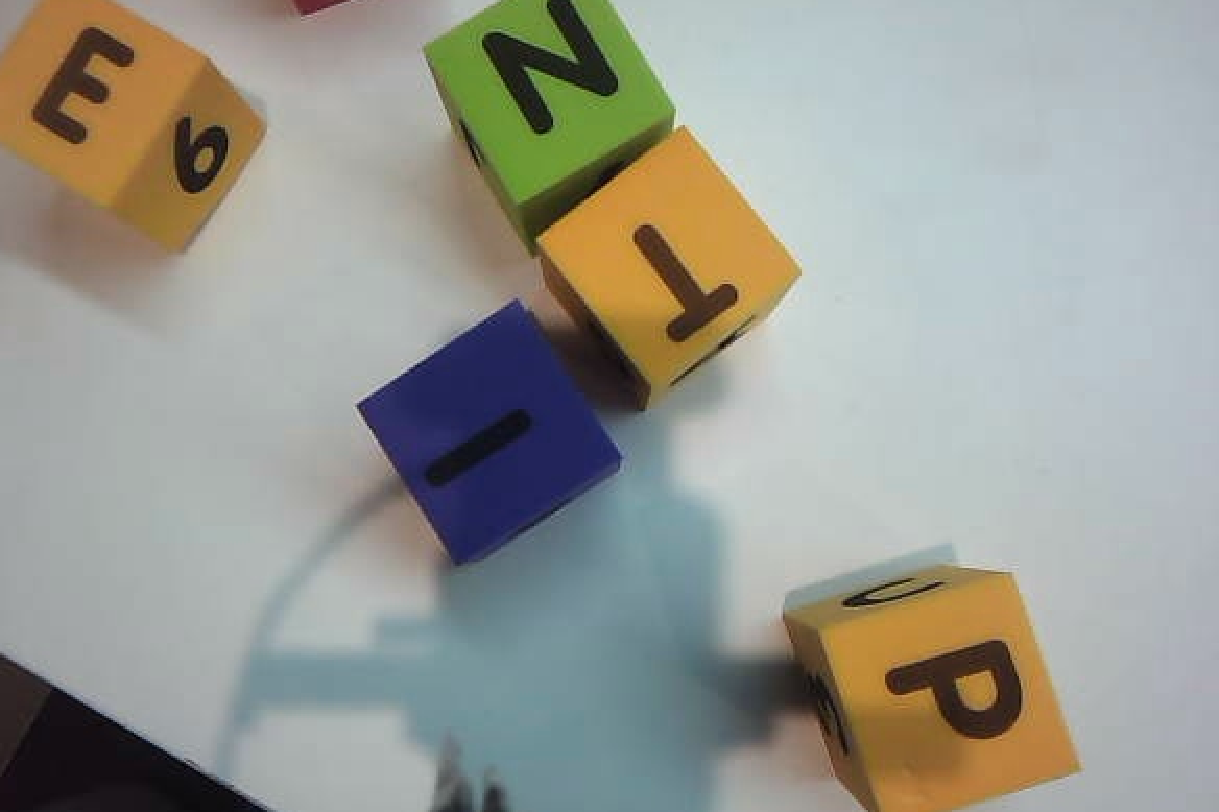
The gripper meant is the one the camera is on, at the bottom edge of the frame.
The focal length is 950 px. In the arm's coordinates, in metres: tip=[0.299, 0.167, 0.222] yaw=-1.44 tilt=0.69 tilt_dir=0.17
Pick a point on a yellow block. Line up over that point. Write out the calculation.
Yellow block: at (113, 111)
Where the gripper would land: (561, 653)
Gap right in the picture ≈ -0.120 m
Gap up in the picture ≈ 0.145 m
Picture right, in the arm's axes = (cos(yaw), sin(yaw)) = (cos(-1.44), sin(-1.44)) = (0.130, -0.991)
Picture up, in the arm's axes = (-sin(yaw), cos(yaw)) = (0.991, 0.130)
Move = gap right × picture right + gap up × picture up = -0.120 × (0.130, -0.991) + 0.145 × (0.991, 0.130) = (0.128, 0.138) m
Target = tip + move = (0.299, 0.167) + (0.128, 0.138) = (0.427, 0.305) m
Length of the move = √(0.128² + 0.138²) = 0.188 m
Lined up before moving (within 0.02 m)? 0.188 ≥ 0.02, so no
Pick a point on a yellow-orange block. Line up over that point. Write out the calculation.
Yellow-orange block: at (938, 691)
Where the gripper would land: (561, 653)
Gap right in the picture ≈ 0.095 m
Gap up in the picture ≈ -0.003 m
Picture right, in the arm's axes = (cos(yaw), sin(yaw)) = (cos(-1.44), sin(-1.44)) = (0.130, -0.991)
Picture up, in the arm's axes = (-sin(yaw), cos(yaw)) = (0.991, 0.130)
Move = gap right × picture right + gap up × picture up = 0.095 × (0.130, -0.991) + (-0.003) × (0.991, 0.130) = (0.009, -0.095) m
Target = tip + move = (0.299, 0.167) + (0.009, -0.095) = (0.308, 0.072) m
Length of the move = √(0.009² + (-0.095)²) = 0.095 m
Lined up before moving (within 0.02 m)? 0.095 ≥ 0.02, so no
